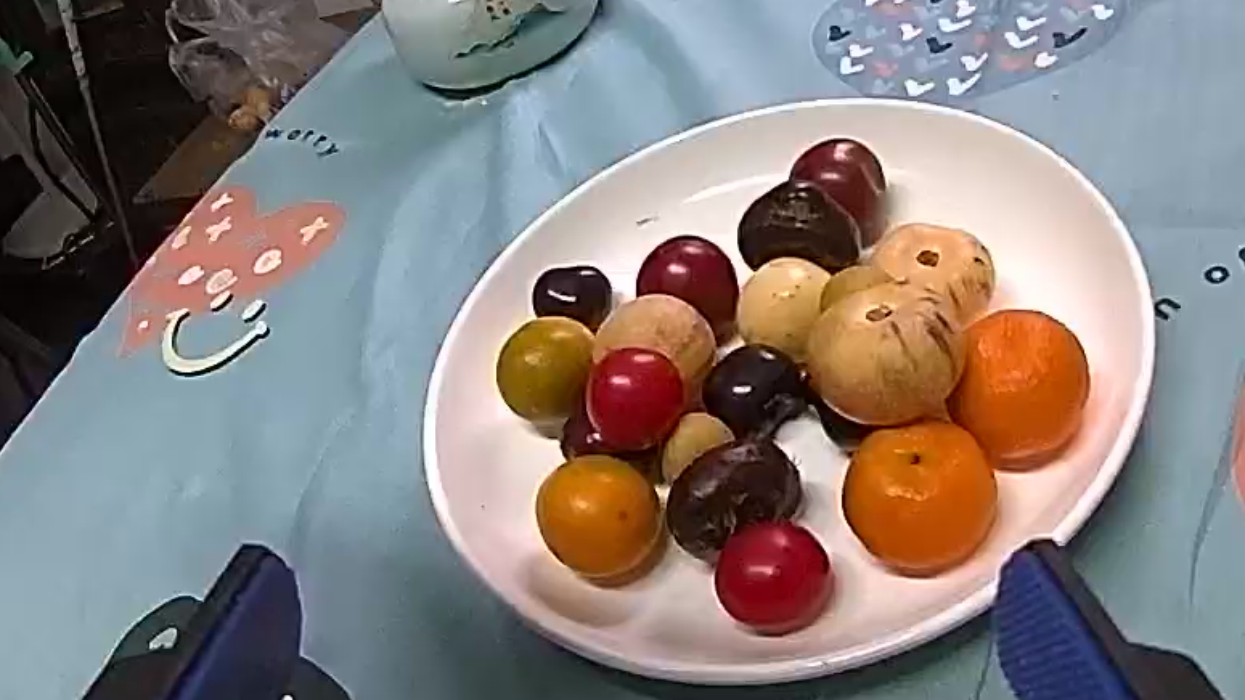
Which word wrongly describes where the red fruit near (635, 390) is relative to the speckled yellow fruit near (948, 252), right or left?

Right

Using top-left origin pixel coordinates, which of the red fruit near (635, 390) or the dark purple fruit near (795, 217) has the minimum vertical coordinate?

The dark purple fruit

